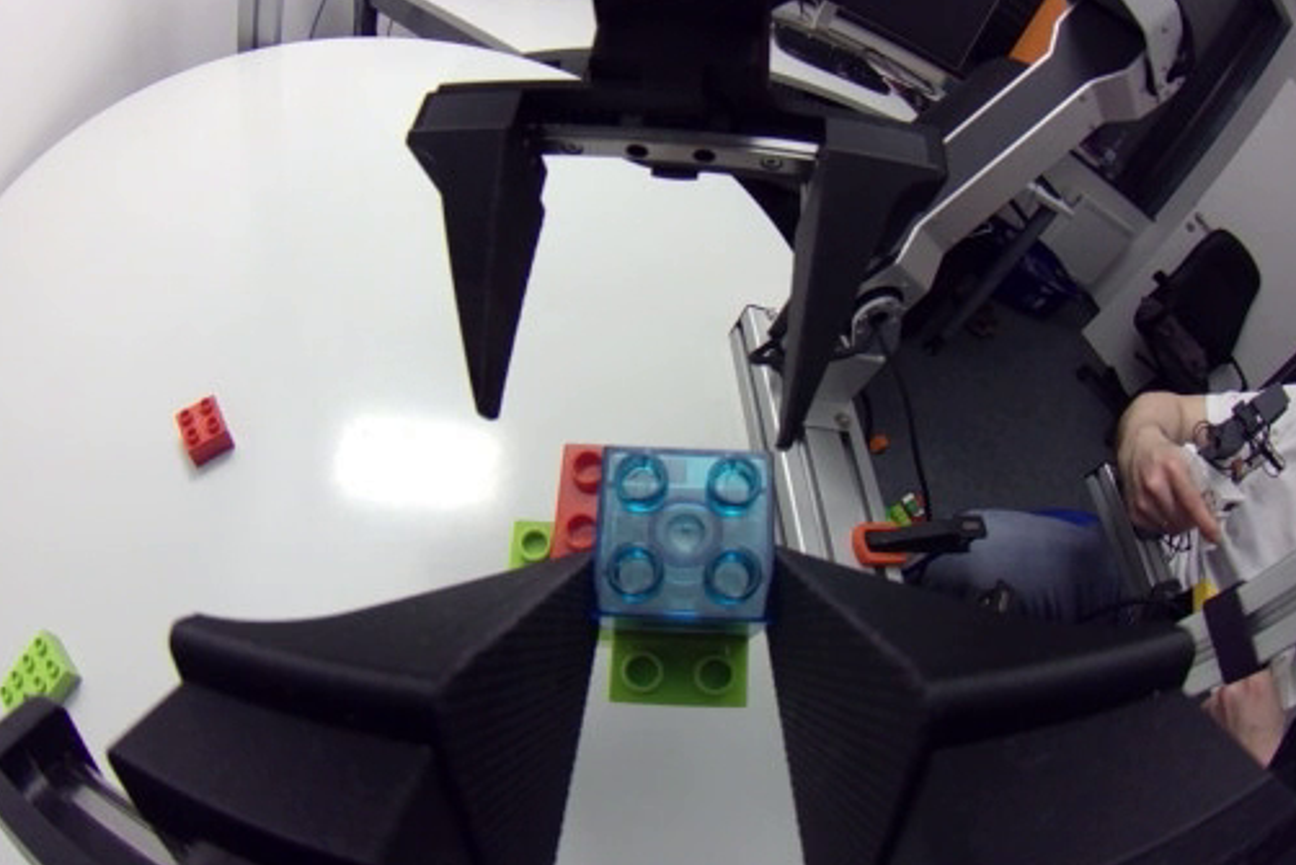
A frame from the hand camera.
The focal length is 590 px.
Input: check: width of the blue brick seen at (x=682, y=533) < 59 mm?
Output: Yes.
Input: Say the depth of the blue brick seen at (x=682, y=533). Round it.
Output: It's roughly 10 cm from the lens.
